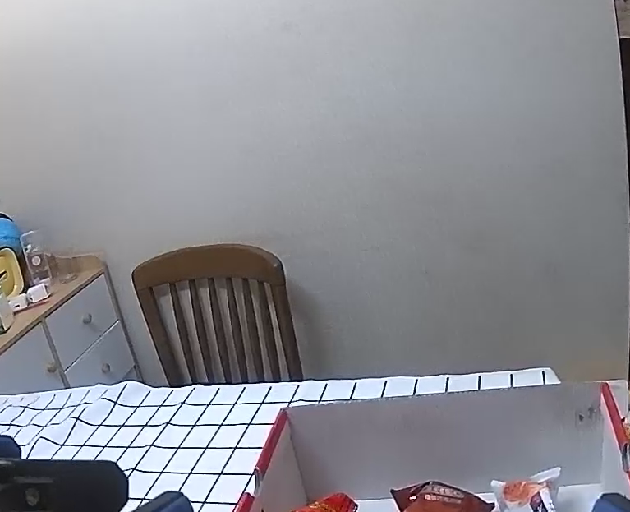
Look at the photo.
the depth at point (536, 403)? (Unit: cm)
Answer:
45.4
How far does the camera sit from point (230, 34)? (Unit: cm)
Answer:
128.0
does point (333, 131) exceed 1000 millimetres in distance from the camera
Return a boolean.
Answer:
true
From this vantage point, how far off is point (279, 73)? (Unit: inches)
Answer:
50.6
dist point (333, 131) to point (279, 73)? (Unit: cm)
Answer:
17.4
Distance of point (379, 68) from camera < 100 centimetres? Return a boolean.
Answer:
false
